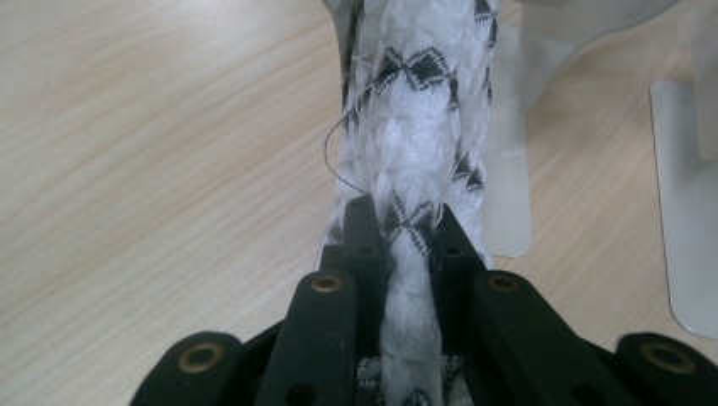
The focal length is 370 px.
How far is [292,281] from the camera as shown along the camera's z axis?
15.2cm

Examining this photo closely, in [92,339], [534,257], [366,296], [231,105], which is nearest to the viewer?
[366,296]

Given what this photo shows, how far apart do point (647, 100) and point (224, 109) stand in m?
0.228

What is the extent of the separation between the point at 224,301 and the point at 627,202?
190mm

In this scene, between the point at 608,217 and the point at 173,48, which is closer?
the point at 608,217

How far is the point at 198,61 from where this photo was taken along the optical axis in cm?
19.1

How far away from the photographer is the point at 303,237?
0.523 feet

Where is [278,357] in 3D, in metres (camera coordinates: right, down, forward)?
(-0.012, 0.023, 0.054)

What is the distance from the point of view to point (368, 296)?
0.254 ft

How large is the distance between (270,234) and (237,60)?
0.324 feet

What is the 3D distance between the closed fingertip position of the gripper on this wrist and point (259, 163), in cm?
8.5

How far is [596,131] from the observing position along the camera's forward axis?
191 mm

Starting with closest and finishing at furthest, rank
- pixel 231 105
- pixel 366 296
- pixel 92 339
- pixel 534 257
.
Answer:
pixel 366 296 < pixel 92 339 < pixel 534 257 < pixel 231 105

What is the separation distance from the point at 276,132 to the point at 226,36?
0.069m

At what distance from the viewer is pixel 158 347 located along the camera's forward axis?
140mm

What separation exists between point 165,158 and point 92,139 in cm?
3.6

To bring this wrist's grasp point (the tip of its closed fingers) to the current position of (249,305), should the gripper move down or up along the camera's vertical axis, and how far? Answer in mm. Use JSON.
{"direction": "down", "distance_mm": 34}

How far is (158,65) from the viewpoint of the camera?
189 millimetres

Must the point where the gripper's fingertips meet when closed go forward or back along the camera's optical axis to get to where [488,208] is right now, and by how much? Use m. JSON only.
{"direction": "forward", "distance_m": 0.055}

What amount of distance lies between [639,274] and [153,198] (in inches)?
8.56

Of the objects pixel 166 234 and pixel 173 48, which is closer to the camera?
pixel 166 234

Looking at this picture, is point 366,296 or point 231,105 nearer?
point 366,296

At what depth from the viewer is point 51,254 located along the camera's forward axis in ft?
0.487

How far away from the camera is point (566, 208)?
0.172 meters

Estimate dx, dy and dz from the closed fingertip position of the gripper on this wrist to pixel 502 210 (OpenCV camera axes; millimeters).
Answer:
(56, -4, 56)

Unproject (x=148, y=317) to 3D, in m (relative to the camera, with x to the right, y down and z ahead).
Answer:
(-0.083, 0.045, 0.143)

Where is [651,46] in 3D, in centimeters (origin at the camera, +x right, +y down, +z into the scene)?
(17.5, -9.4, 21.8)
